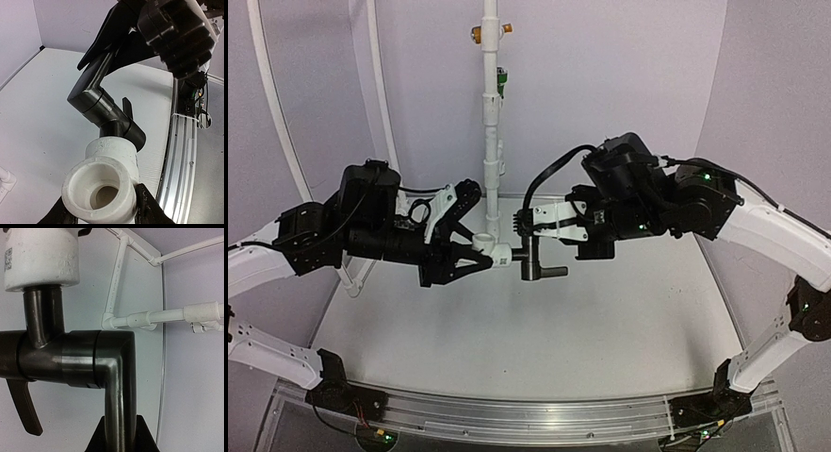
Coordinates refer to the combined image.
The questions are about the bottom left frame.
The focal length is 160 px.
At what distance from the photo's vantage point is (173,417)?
632 millimetres

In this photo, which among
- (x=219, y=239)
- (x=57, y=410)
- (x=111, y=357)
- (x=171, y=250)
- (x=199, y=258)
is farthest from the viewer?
(x=171, y=250)

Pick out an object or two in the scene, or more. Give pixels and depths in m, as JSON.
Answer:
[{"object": "faucet", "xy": [70, 356], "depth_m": 0.065}]

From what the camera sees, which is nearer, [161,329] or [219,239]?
[219,239]

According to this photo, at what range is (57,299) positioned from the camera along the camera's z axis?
0.235 ft

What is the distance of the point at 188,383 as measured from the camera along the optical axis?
0.61 meters

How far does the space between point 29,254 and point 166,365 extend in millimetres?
725

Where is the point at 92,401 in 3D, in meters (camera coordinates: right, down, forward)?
(-0.057, 0.178, 0.440)

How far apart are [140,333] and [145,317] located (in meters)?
0.25

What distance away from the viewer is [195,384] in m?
0.58

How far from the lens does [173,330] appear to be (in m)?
0.70

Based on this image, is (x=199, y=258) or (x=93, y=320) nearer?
(x=93, y=320)

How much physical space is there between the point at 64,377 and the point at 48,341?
18mm

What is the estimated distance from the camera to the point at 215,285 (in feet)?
1.82

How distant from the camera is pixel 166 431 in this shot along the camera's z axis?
643 millimetres

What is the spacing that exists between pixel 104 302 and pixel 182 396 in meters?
0.51

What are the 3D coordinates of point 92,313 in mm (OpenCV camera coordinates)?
(-56, -76, 457)

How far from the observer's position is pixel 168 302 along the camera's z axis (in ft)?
2.41
